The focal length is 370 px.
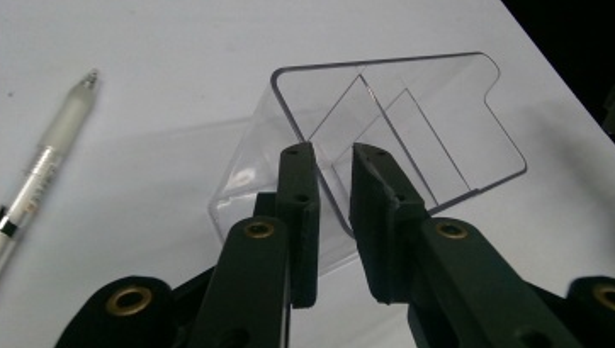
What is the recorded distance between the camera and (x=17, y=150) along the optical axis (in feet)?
0.550

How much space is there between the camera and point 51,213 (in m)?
0.162

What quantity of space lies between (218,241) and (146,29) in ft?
0.462

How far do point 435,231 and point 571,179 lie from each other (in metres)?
0.372

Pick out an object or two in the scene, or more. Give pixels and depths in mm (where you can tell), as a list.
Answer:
- clear plastic organizer (423, 121)
- pen (28, 182): 160 mm

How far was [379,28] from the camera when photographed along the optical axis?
13.15 inches

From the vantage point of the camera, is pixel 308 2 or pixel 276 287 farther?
pixel 308 2

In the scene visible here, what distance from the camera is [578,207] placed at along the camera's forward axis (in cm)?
34.1

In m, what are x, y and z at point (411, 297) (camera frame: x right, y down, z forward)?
(0.023, 0.027, 0.080)

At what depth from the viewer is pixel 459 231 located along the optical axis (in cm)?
7.4

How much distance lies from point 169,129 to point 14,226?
83 millimetres

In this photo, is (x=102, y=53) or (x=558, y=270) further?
(x=558, y=270)

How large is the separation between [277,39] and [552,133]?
31.0 centimetres

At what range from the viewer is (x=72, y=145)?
178mm

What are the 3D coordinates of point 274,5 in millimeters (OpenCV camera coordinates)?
(-26, -131, 286)

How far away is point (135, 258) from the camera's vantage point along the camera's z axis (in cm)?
16.7

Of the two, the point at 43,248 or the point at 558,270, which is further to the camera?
the point at 558,270

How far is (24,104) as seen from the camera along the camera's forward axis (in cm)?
17.8
